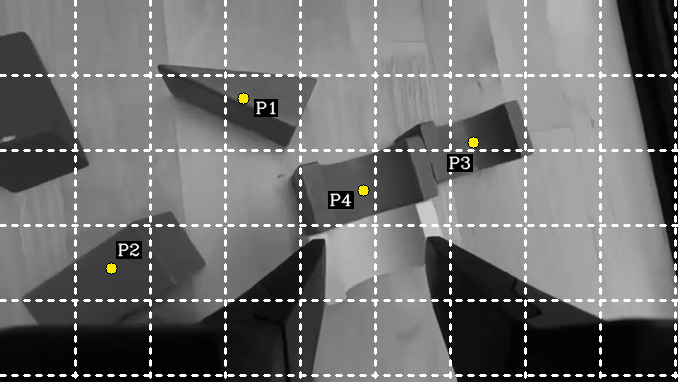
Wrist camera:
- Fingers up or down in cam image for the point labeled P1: Up.
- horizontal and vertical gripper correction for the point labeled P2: Left 99 millimetres, down 18 millimetres.
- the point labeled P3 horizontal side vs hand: Right.
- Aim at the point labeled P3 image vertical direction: Up.
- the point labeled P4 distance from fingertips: 57 millimetres.
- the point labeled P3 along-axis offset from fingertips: 87 millimetres.
